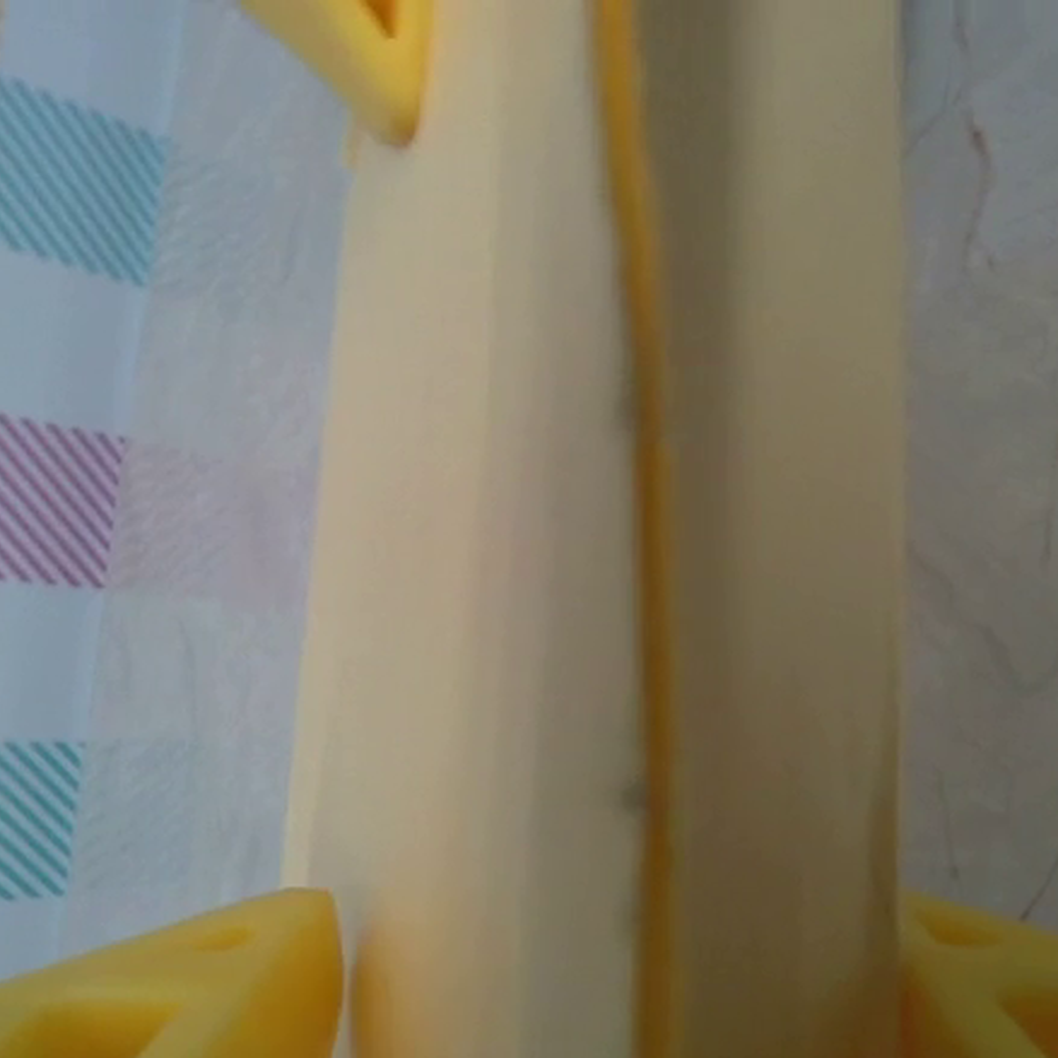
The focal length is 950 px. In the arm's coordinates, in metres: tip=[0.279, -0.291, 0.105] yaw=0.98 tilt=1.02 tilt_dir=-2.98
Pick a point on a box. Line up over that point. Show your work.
Box: pixel (613, 555)
Where the gripper would land: (582, 939)
Gap right in the picture ≈ 0.023 m
Gap up in the picture ≈ 0.031 m
Picture right, in the arm's axes = (cos(yaw), sin(yaw)) = (cos(0.98), sin(0.98)) = (0.557, 0.830)
Picture up, in the arm's axes = (-sin(yaw), cos(yaw)) = (-0.830, 0.557)
Move = gap right * picture right + gap up * picture up = 0.023 * (0.557, 0.830) + 0.031 * (-0.830, 0.557) = (-0.013, 0.036) m
New position = tip + move = (0.279, -0.291) + (-0.013, 0.036) = (0.266, -0.255) m
Distance to move = sqrt((-0.013)^2 + 0.036^2) = 0.038 m
Lined up before moving (within 0.02 m)? 0.038 >= 0.02, so no
